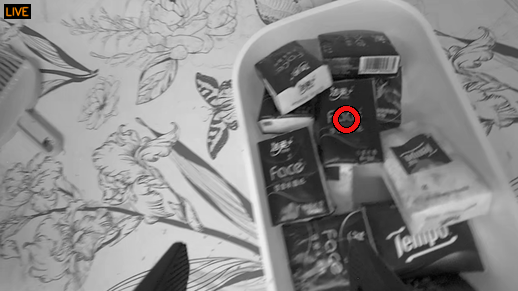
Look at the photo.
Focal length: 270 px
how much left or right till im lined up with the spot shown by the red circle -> I'd say 2.4 inches right.
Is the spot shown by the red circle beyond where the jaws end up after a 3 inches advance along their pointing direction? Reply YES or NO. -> YES
